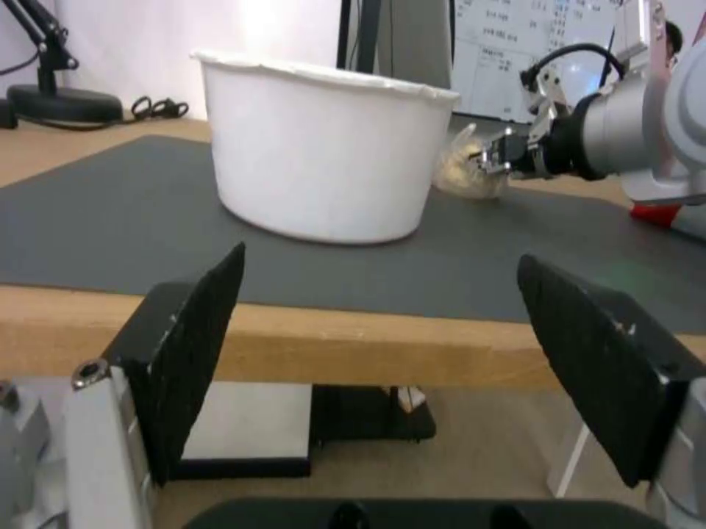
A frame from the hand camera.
With the spot at pixel [27, 298] set to zero depth, the bowl at [324, 146] sits at 62 mm.
Along the camera's viewing axis, the spot at pixel [160, 433] is 81 mm out.
The spot at pixel [320, 56] is at a depth of 788 mm.
The picture puts the spot at pixel [207, 29] at a depth of 740 mm.
Of the spot at pixel [607, 425] and the spot at pixel [516, 206], the camera is farther from the spot at pixel [516, 206].
From the lens, the spot at pixel [482, 469] is about 1206 mm away.
The distance from the bowl at [324, 146] to the spot at pixel [516, 206] is 360 mm.
